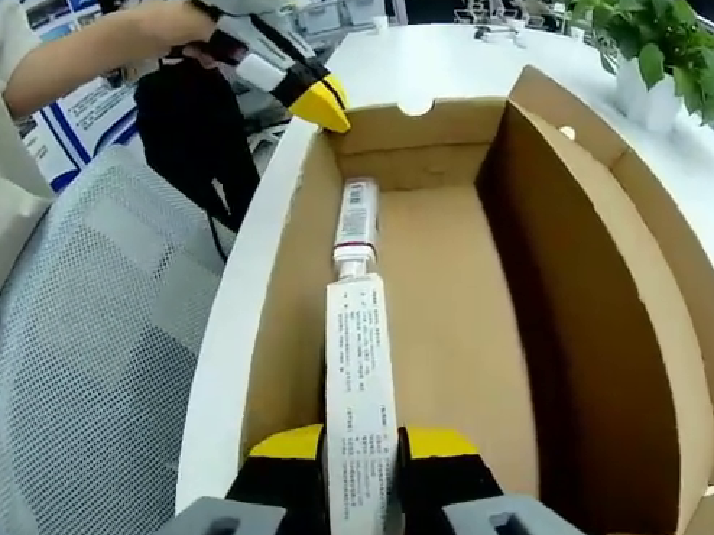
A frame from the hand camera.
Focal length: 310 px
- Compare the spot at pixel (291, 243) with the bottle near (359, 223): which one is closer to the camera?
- the spot at pixel (291, 243)
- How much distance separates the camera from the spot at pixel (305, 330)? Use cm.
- 14.8 cm
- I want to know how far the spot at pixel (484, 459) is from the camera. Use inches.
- 5.1 in
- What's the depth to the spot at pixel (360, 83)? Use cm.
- 52.1 cm
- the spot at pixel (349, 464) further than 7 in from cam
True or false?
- false
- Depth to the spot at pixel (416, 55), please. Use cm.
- 62.8 cm
